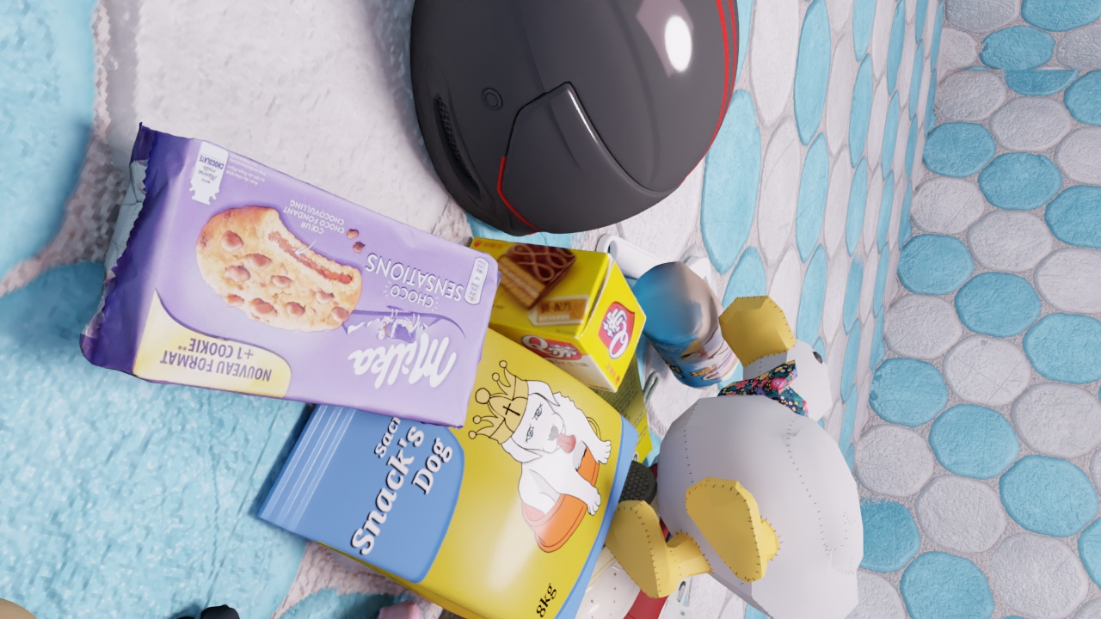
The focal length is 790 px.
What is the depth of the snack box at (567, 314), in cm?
52.4
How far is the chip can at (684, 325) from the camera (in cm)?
77.0
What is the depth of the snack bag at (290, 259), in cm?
36.9
